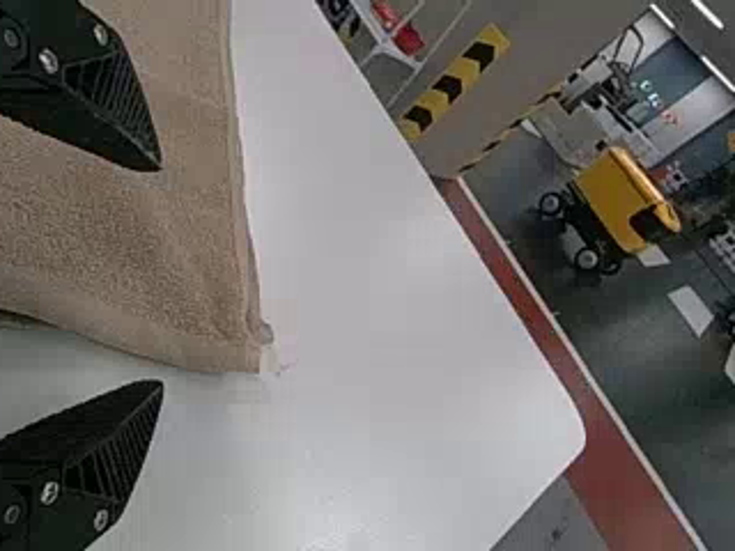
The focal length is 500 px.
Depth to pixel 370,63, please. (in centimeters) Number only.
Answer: 245.6
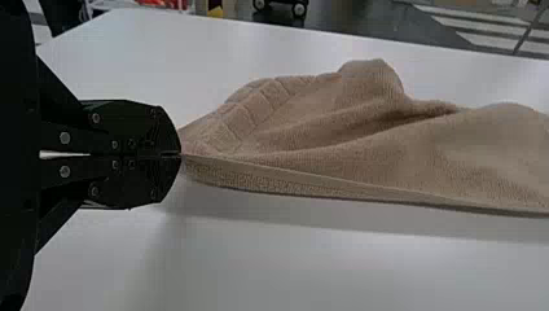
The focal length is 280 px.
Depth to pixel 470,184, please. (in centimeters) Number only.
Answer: 24.1
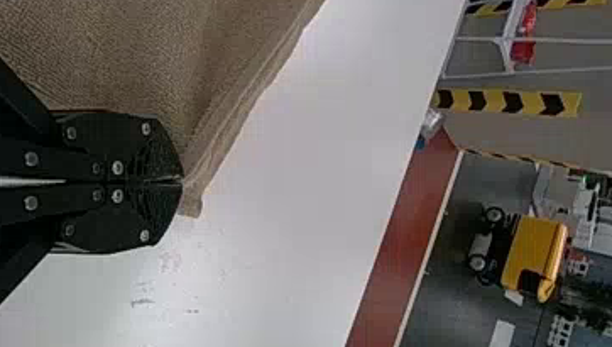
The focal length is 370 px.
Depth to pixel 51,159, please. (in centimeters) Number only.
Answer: 12.8
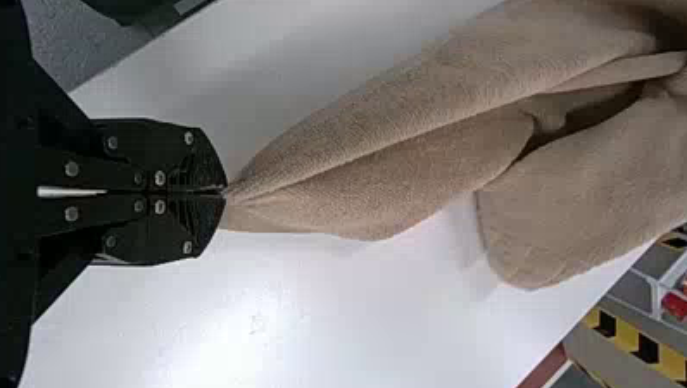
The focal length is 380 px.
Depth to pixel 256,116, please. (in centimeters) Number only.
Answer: 23.5
